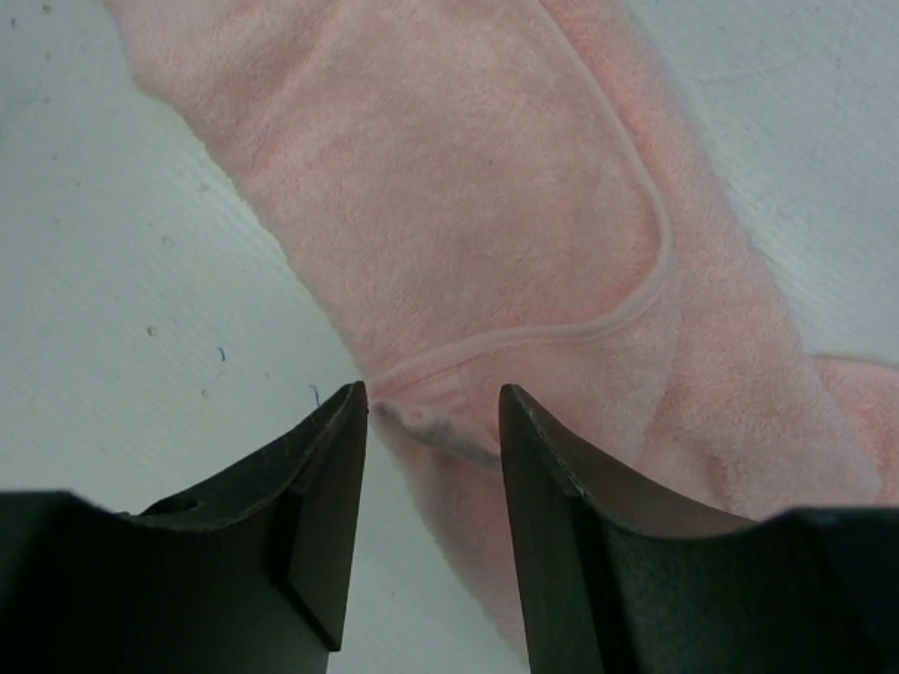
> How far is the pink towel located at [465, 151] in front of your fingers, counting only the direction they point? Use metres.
0.082
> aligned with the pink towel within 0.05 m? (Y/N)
Y
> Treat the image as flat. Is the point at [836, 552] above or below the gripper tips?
below
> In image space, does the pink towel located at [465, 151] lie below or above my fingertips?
above
